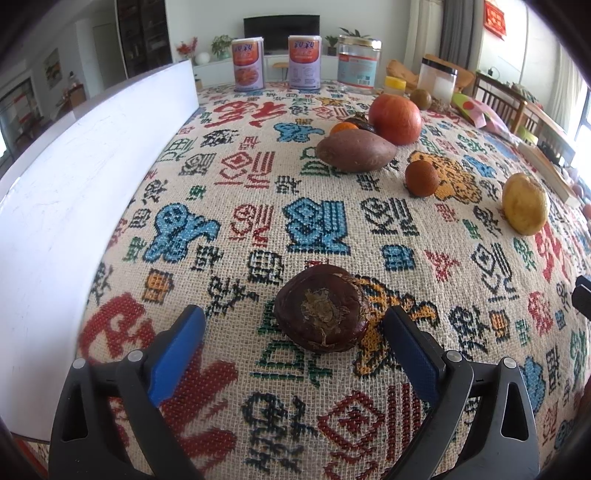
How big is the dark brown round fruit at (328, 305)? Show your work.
Actual size: about 4.0 cm
Opposite edges: (295, 342), (354, 277)
Apparent size = sqrt((354 - 295)^2 + (342 - 277)^2) = 88 px
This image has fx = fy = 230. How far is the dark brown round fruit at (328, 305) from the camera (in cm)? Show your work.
Depth = focal length * actual size / apparent size = 230 * 4.0 / 88 = 10.5 cm
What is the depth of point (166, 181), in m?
0.194
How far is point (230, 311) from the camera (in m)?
0.117
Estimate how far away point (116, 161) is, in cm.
14.9
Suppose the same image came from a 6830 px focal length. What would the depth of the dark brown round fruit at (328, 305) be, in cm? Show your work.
Depth = focal length * actual size / apparent size = 6830 * 4.0 / 88 = 310.5 cm
